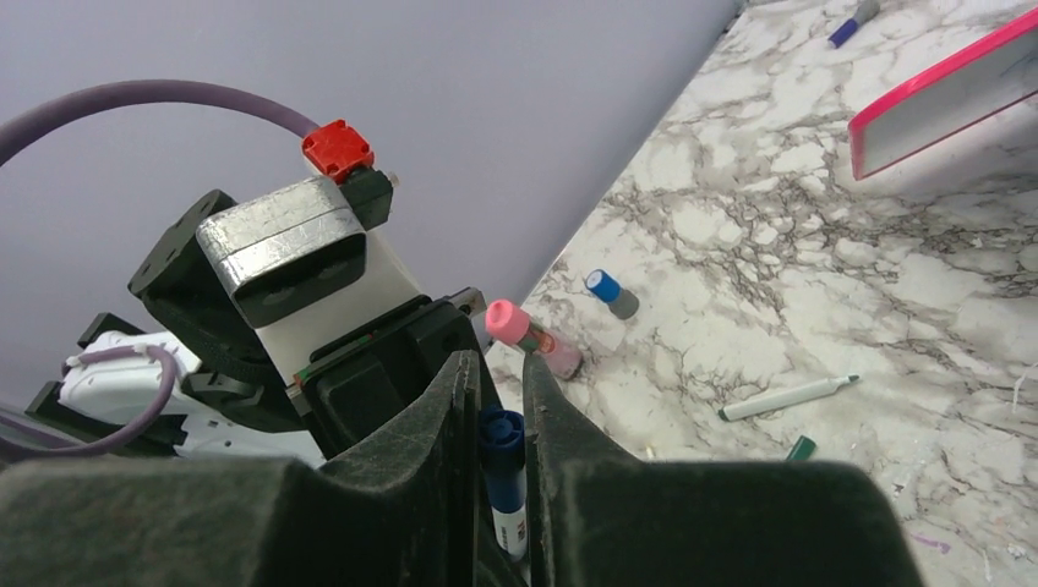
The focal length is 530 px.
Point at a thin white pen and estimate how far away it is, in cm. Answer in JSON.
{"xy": [772, 400], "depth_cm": 43.3}
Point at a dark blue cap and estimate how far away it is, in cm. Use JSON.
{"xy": [502, 427], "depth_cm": 12.3}
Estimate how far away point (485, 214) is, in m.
0.779
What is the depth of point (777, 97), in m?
0.631
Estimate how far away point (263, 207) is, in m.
0.151
